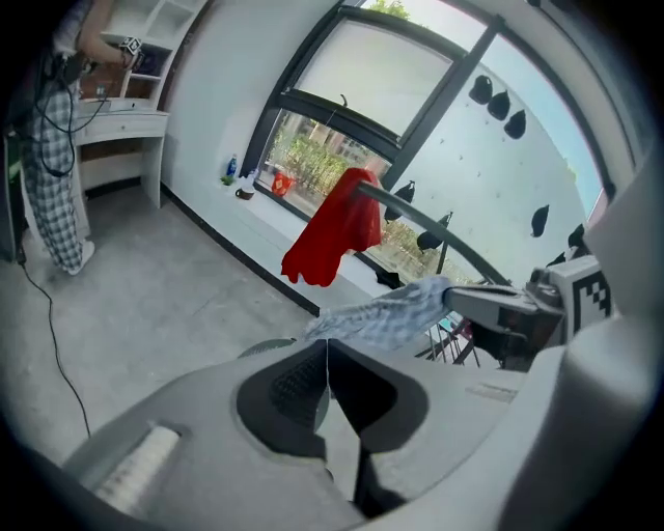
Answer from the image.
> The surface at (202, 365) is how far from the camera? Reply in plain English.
0.498 m, roughly.
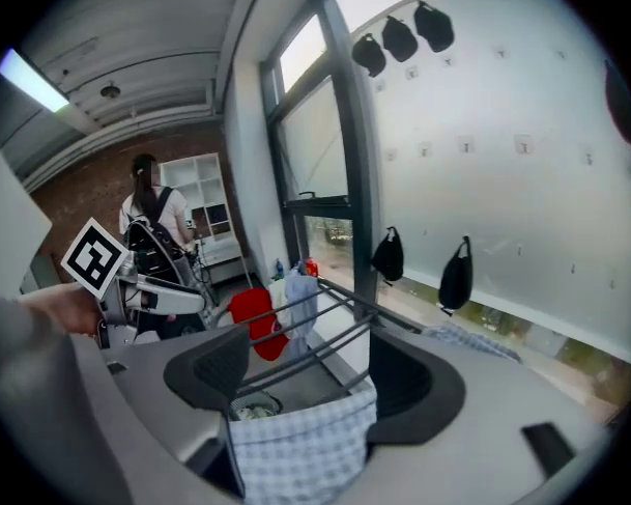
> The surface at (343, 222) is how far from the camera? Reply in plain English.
0.973 m, roughly.
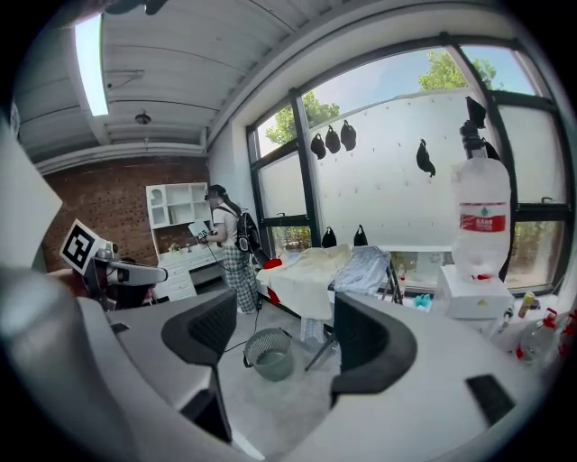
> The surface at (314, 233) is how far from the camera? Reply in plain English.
1.360 m, roughly.
